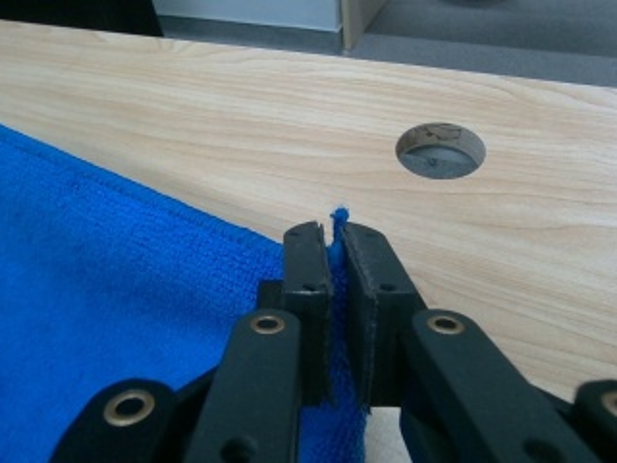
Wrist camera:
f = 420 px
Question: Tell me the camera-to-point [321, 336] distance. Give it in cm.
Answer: 7.9 cm, roughly.

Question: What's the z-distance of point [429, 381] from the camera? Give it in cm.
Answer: 6.2 cm from the camera.

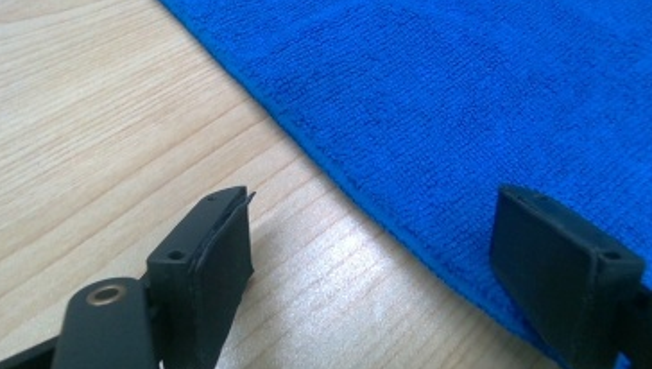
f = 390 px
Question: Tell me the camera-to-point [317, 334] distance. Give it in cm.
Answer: 9.9 cm, roughly.

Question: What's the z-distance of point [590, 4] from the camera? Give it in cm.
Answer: 14.9 cm from the camera.

